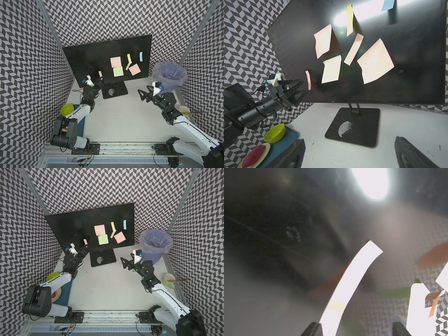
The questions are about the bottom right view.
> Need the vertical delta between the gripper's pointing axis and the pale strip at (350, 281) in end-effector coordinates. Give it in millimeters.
Up by 11mm
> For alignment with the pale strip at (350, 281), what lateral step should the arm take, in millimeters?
Right by 2mm
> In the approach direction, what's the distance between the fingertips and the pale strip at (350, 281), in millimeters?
28mm
